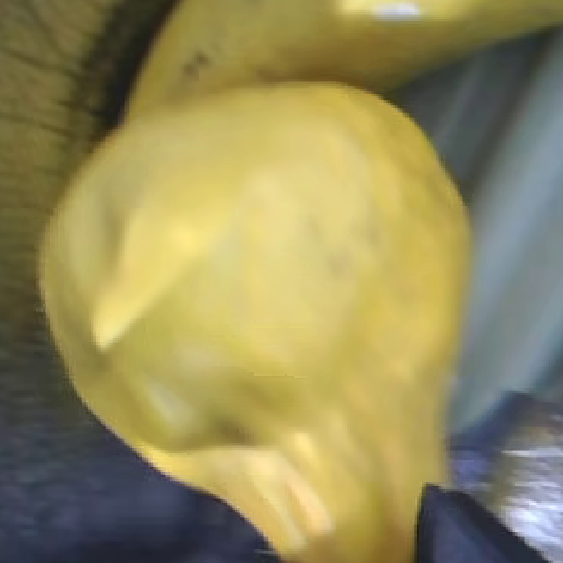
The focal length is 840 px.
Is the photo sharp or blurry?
The photo is blurry, with soft edges and little fine detail.
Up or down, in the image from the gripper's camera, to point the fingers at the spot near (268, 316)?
Shift up.
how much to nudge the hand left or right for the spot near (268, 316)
Something like 10 millimetres right.
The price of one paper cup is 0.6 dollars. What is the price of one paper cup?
0.6 dollars
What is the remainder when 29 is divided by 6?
The remainder is 5.
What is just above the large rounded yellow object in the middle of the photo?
Another smooth yellow object
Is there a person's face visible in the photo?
No, there is no person's face in view.
